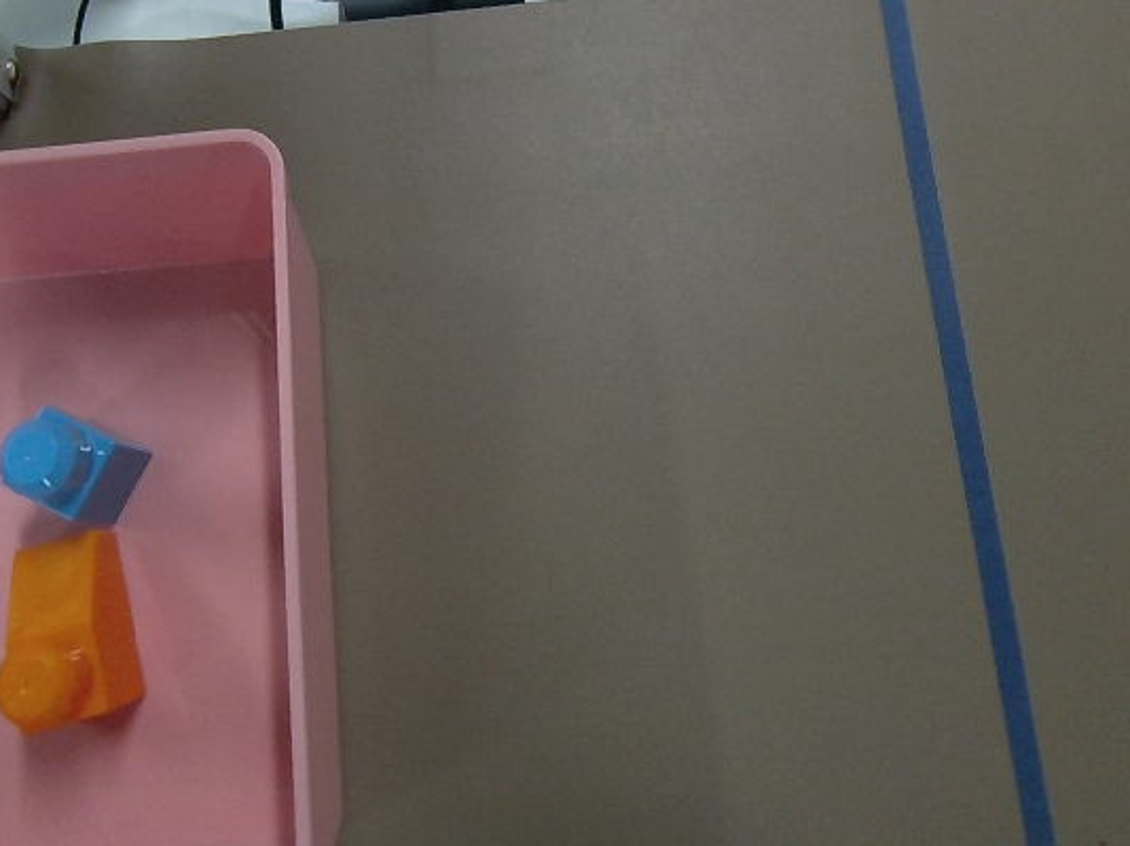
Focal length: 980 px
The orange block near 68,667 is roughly 0.04 m across.
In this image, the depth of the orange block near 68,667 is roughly 0.32 m.
